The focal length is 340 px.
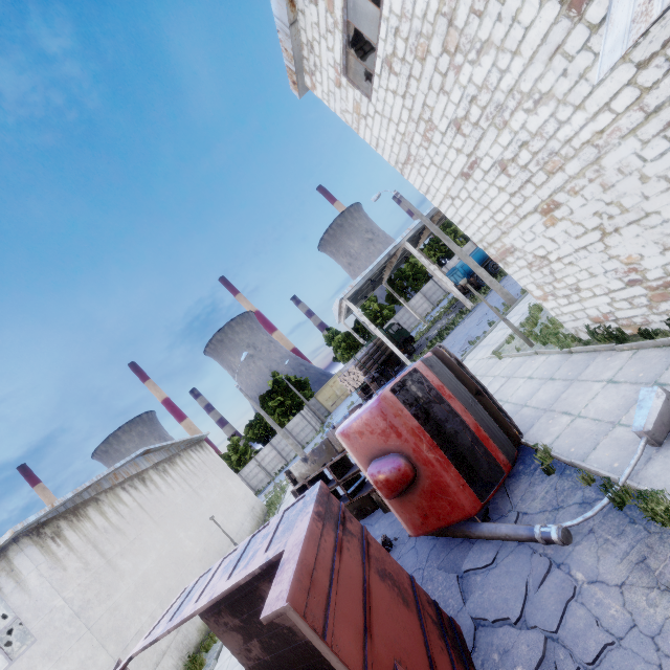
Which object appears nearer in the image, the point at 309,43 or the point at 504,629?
the point at 504,629

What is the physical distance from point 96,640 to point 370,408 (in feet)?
42.2

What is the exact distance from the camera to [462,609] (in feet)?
17.8

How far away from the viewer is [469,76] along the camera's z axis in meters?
6.02

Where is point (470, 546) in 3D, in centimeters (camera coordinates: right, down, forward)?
(261, 409, 646)

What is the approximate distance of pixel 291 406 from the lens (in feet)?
157

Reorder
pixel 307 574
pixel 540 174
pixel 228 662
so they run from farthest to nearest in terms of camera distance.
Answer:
pixel 228 662 > pixel 540 174 > pixel 307 574

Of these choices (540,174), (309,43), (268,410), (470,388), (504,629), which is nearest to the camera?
(504,629)

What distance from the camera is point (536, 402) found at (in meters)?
8.64

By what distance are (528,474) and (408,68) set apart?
864cm

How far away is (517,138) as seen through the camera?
6215 millimetres

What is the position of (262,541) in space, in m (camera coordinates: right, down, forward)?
(-1.14, 3.24, 5.24)

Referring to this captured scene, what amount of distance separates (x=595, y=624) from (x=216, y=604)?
7.08m

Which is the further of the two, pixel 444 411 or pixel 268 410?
pixel 268 410

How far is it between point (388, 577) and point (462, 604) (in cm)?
187

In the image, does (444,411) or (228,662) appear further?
(228,662)

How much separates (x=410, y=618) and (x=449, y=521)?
246 cm

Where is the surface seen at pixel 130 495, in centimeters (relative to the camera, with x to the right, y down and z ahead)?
(-1037, 814, 1697)

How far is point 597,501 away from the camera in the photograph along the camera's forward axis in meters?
5.12

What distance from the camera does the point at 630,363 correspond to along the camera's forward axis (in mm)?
6977

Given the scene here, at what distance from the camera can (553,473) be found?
6266 mm

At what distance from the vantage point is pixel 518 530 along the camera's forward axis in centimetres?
550

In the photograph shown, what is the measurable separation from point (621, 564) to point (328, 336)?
65.0 meters
